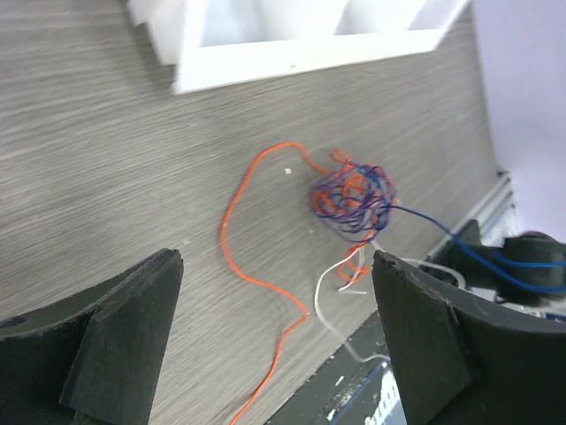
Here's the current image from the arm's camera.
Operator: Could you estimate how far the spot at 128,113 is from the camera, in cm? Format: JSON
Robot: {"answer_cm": 22.4}
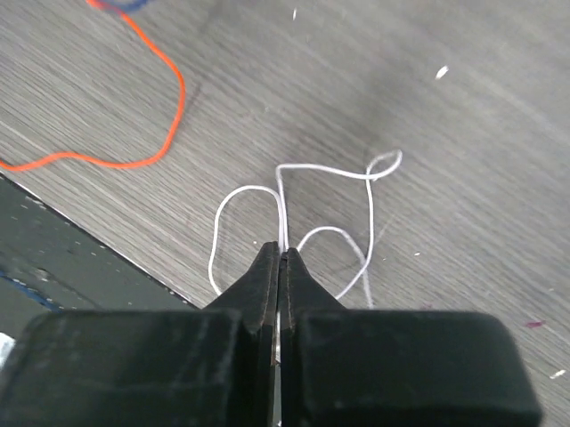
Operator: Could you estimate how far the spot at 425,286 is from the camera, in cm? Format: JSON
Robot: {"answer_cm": 19.9}
